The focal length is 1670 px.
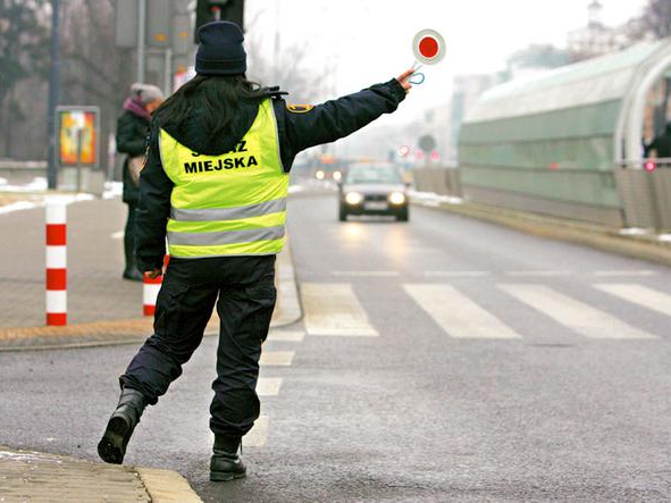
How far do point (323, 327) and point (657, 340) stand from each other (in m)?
2.46

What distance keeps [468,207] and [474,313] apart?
101 ft

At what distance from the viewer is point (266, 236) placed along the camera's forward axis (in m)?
6.17

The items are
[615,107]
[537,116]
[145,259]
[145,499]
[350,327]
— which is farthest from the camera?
[537,116]

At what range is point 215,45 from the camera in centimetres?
612

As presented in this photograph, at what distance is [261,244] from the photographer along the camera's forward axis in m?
6.16

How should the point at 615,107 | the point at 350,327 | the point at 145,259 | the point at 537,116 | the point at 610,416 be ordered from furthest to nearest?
1. the point at 537,116
2. the point at 615,107
3. the point at 350,327
4. the point at 610,416
5. the point at 145,259

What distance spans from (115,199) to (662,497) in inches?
1476

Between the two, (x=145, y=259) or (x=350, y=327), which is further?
(x=350, y=327)

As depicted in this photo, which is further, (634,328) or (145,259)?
(634,328)

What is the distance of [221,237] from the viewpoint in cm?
614

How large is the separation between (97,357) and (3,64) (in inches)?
2781

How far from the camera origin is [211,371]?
9.55m

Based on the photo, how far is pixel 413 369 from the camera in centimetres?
986

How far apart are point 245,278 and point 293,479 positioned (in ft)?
2.51

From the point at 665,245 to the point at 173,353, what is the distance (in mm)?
17913

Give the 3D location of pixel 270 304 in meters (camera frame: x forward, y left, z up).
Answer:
(6.25, 0.24, -0.20)

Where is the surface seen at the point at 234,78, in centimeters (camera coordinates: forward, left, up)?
(616, 37, 64)

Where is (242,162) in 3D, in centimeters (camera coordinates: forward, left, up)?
(613, 34, 32)

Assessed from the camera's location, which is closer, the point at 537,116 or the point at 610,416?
the point at 610,416

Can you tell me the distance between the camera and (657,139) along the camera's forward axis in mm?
26726

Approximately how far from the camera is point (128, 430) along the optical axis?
19.5 feet

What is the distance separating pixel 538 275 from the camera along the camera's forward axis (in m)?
18.6
